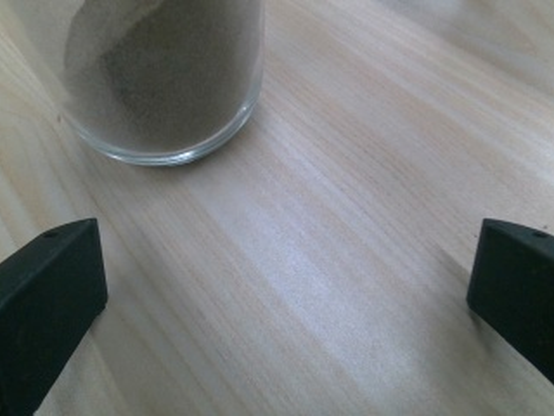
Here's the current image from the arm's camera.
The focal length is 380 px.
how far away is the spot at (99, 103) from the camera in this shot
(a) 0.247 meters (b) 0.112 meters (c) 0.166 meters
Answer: b
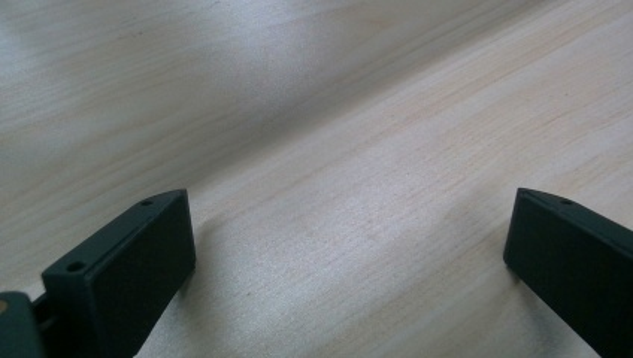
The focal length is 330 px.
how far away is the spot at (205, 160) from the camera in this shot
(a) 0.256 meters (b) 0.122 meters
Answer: b
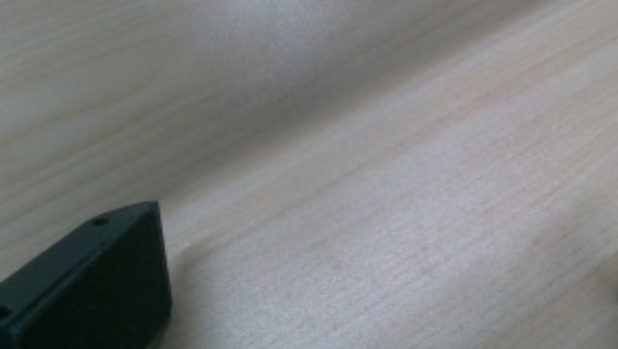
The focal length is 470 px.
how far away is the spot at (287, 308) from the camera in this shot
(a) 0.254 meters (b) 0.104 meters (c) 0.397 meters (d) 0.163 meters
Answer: b
